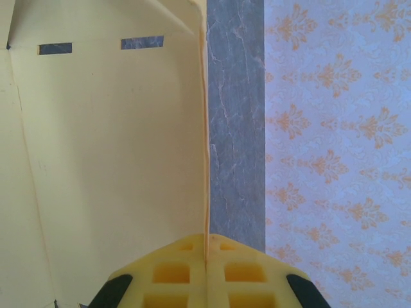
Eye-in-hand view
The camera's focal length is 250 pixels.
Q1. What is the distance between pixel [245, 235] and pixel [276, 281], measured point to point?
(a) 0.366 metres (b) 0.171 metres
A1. a

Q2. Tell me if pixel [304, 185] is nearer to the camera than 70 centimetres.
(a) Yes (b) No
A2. a

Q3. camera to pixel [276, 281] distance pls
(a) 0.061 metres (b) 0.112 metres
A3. a

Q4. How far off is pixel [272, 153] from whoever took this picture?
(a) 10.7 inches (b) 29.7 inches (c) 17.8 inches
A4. c

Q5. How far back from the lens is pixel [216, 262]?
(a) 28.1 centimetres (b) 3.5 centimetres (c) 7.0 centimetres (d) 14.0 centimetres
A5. c

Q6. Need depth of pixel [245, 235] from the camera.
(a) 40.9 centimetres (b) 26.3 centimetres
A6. a

